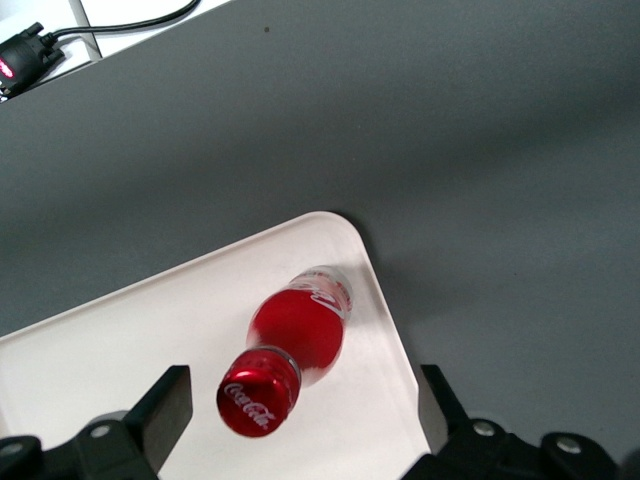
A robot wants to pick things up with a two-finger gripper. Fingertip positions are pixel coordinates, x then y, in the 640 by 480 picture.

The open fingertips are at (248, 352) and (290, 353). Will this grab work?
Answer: No

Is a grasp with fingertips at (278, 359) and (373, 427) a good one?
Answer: No

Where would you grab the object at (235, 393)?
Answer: [[223, 340], [318, 404]]

